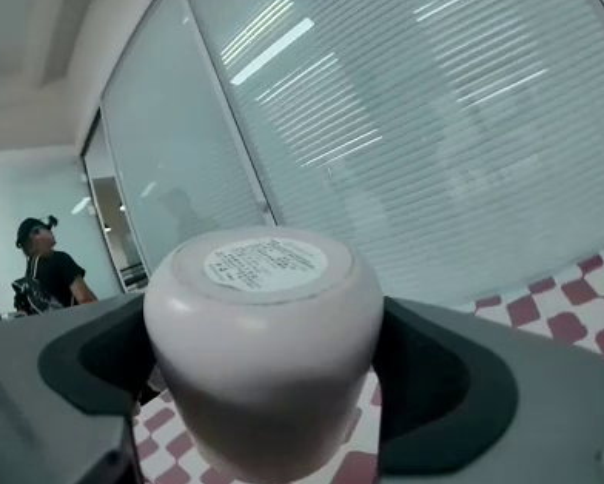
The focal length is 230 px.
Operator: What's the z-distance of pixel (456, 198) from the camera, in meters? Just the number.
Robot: 0.500
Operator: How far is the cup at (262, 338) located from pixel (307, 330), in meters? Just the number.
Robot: 0.012
